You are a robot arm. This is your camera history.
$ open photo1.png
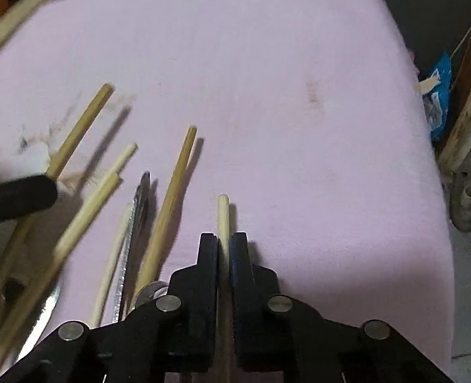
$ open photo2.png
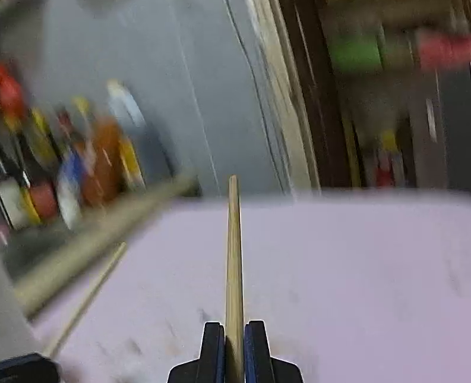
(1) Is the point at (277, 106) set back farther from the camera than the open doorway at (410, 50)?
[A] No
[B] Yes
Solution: A
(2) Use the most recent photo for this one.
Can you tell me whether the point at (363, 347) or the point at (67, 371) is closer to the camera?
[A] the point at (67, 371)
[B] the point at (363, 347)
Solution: B
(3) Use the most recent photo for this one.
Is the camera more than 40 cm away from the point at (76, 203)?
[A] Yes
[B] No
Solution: A
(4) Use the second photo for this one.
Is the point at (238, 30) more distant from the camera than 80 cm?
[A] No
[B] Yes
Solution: A
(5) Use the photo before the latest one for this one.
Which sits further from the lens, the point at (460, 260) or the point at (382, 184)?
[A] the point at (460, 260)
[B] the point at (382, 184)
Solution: A
